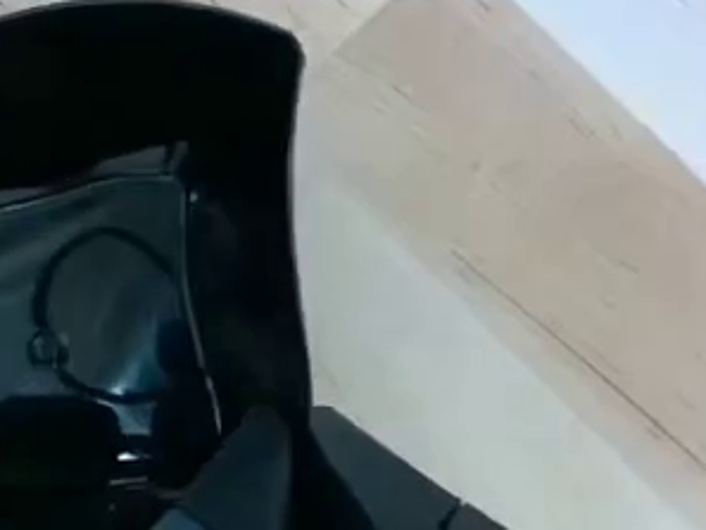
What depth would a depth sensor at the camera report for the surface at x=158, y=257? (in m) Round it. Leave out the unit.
0.13
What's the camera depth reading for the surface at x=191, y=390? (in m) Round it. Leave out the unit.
0.12
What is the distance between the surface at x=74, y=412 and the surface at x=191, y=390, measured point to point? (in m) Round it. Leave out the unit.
0.02
